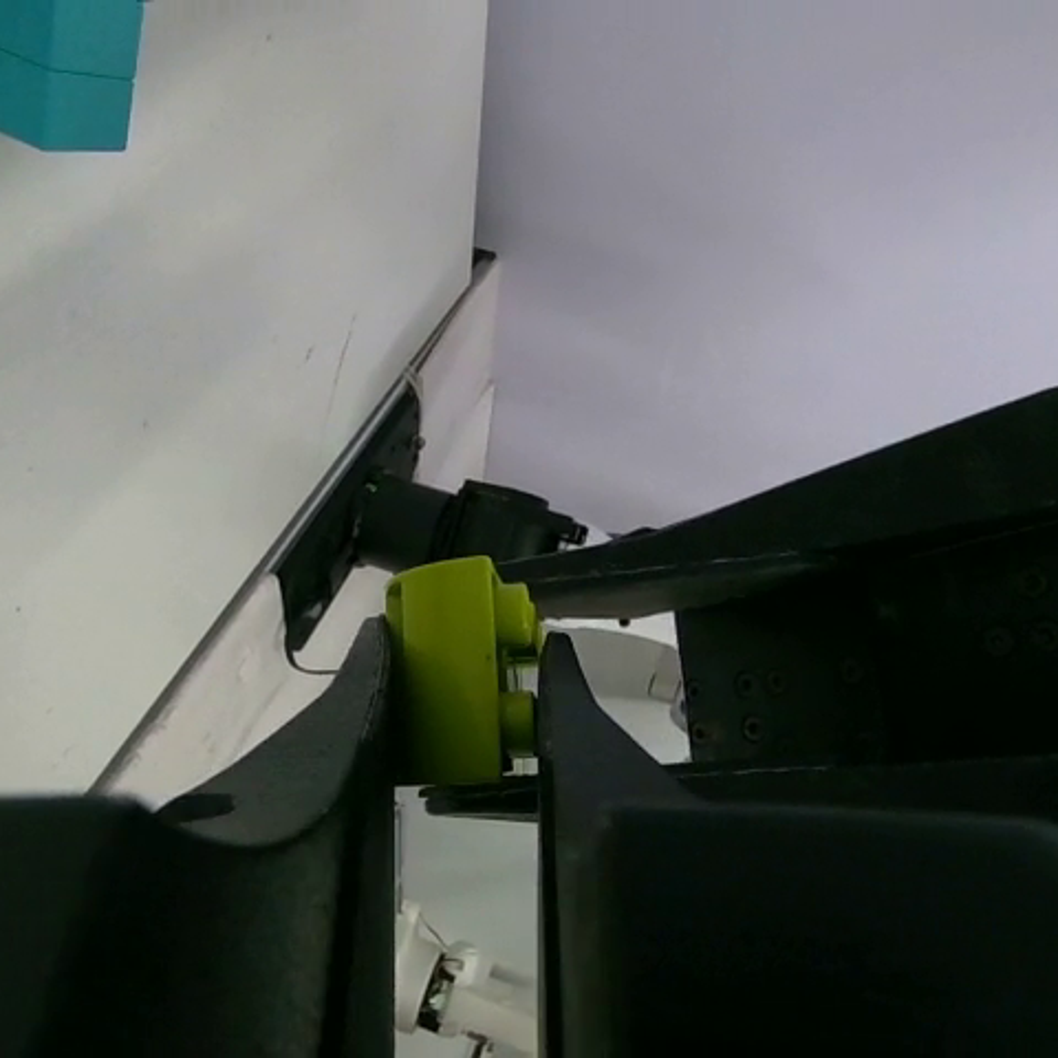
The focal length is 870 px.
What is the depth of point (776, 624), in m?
0.188
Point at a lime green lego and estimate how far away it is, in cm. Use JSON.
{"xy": [463, 627], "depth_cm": 12.7}
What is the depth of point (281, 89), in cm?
36.1
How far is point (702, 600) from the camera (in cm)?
18.9
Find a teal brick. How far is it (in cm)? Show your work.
Position in the image: (42, 109)
Edge pixels: (18, 137), (38, 67)
Size in the image = √((38 − 18)² + (137 − 67)²) = 73 px
True size ≈ 1.8 cm
Distance = focal length × true size ÷ size in the image = 870 × 1.8 ÷ 73 = 21.5 cm
